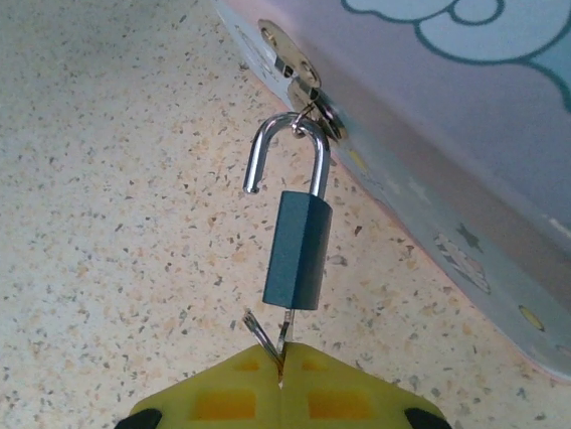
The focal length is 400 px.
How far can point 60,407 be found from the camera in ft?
0.471

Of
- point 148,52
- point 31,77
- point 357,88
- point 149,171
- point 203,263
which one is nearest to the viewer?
point 357,88

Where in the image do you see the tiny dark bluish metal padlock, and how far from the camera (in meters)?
(297, 253), 0.087 meters

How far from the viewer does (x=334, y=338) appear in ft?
0.395

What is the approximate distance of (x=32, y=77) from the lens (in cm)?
25.2

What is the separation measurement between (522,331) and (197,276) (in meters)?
0.104

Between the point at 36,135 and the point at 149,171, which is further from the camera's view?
the point at 36,135

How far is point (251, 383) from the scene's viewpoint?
0.072m

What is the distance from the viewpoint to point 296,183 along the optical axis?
0.148m

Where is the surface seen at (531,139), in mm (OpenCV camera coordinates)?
(30, -9, 48)

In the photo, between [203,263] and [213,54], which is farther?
[213,54]

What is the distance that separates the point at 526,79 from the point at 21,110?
276 mm

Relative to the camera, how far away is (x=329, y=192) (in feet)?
0.466

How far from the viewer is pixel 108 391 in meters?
0.140

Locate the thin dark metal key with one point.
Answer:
(287, 334)

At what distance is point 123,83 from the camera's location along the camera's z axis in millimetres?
213

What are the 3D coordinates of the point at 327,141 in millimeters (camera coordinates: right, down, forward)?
(10, -18, 97)

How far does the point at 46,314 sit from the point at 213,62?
13.8 centimetres

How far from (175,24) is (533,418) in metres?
0.233
